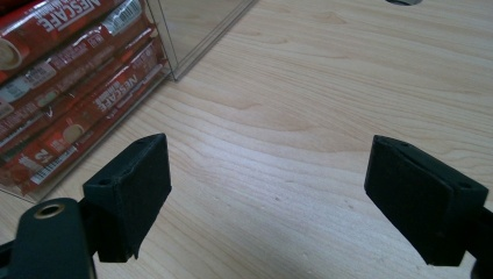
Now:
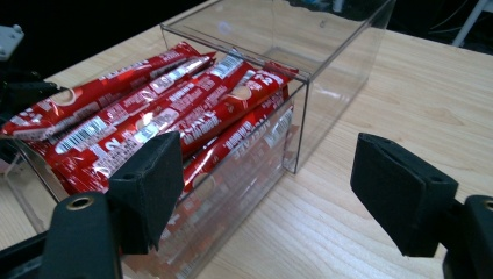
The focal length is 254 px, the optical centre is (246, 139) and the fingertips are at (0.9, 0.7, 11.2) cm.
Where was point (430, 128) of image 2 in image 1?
[315, 29]
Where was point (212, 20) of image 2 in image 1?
out of view
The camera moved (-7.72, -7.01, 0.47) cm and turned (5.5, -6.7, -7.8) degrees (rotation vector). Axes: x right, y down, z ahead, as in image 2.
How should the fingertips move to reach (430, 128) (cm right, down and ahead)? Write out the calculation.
Match in image 1: (315, 29)
Lens distortion: small
With the camera's turn undone = (315, 29) rotated by (-5.5, 6.7, 7.8) degrees = (358, 65)
Parallax in x = 358 - 430 = -72 px
Pixels from centre = 358 - 246 = 112 px
Depth = (focal length * move right - pixels from centre * move ahead) / parallax = (254 * (-7.72) - 112 * 0.47) / (-72) = (-1960.88 - 52.64) / (-72) = -2013.52 / (-72) = 28.0 cm
Right of the camera: about 20.6 cm
Down from the camera: about -1.2 cm
From the fingertips = (right, down, depth) - fingertips = (20.6, -1.2, 28.0) - (0.9, 0.7, 11.2) = (19.7, -1.9, 16.8) cm
Would the fingertips close on that exact spot? no
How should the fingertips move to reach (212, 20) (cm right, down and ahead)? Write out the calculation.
Match in image 1: out of view, so can't triangulate
Depth: about 27.8 cm
Right of the camera = (x - centre x) * depth / focal length = (212 - 246) * 27.8 / 254 = -3.7 cm
Down from the camera = (y - centre y) * depth / focal length = (20 - 139) * 27.8 / 254 = -13.0 cm
From the fingertips = (right, down, depth) - fingertips = (-3.7, -13.0, 27.8) - (0.9, 0.7, 11.2) = (-4.6, -13.7, 16.6) cm
Would the fingertips close on that exact spot? no
